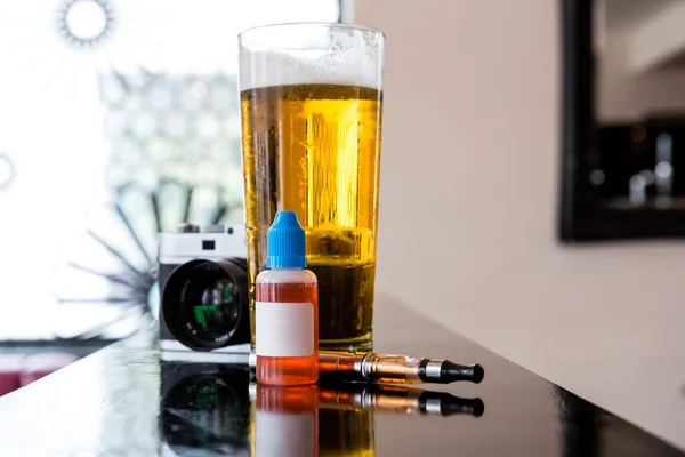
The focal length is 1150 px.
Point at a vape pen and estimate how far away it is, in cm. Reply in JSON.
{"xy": [393, 369], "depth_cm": 55.8}
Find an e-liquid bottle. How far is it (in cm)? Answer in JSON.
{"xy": [287, 307], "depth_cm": 56.5}
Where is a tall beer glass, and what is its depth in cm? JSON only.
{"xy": [316, 160], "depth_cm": 63.2}
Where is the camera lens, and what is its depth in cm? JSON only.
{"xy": [208, 304], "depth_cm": 70.0}
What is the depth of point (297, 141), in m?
0.630
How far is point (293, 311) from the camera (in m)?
0.565
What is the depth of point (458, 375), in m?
0.550
